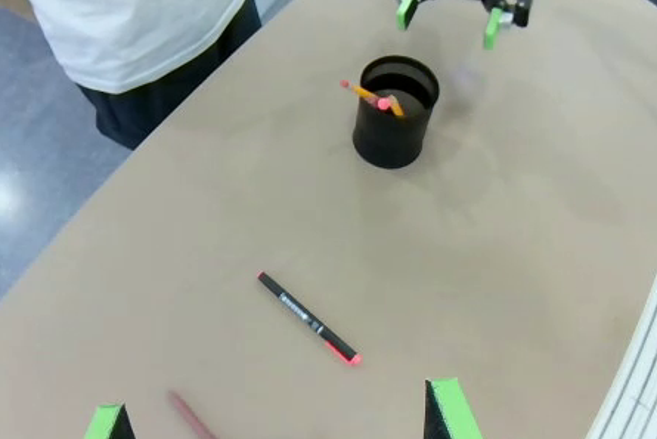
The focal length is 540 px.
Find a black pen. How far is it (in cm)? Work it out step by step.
Location: (332, 340)
Edge pixels: (259, 277), (357, 362)
Span in the image = sqrt((357 - 259)^2 + (362 - 277)^2) = 130 px
Physical span ≈ 13.2 cm
Depth = focal length * physical span / span in the image = 540 * 13.2 / 130 = 54.8 cm
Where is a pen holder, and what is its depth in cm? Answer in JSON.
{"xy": [389, 141], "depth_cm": 55.0}
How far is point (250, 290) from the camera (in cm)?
55.3
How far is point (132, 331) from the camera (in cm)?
54.3
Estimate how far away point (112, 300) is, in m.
0.557
